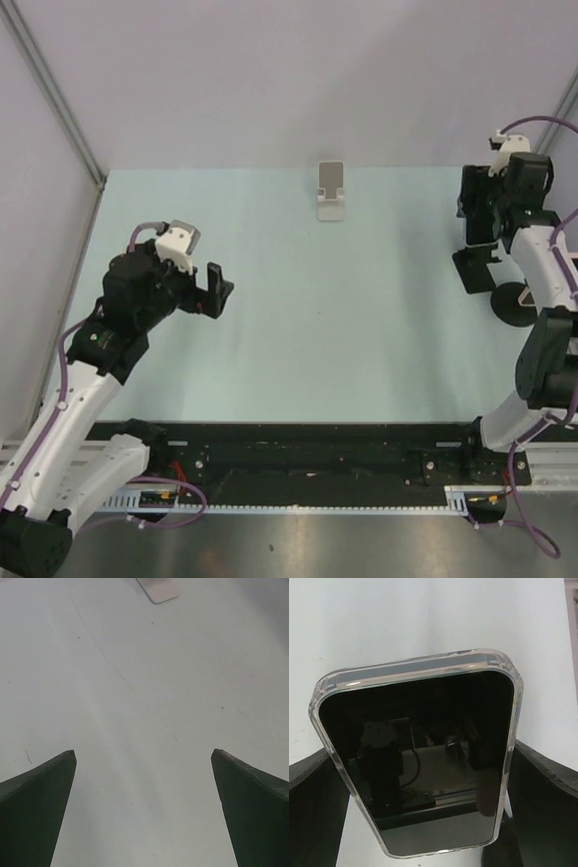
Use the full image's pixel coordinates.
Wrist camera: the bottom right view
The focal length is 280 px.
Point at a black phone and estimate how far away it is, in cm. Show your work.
Position in the image: (413, 722)
Edge pixels: (336, 769), (514, 742)
Size in pixels = √((514 − 336)² + (769 − 742)²) = 180 px
Actual size ≈ 7.7 cm
Depth = focal length × actual size ÷ size in pixels = 280 × 7.7 ÷ 180 = 12.0 cm
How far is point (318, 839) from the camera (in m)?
0.098
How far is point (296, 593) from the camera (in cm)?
37.3
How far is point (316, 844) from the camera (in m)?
0.097
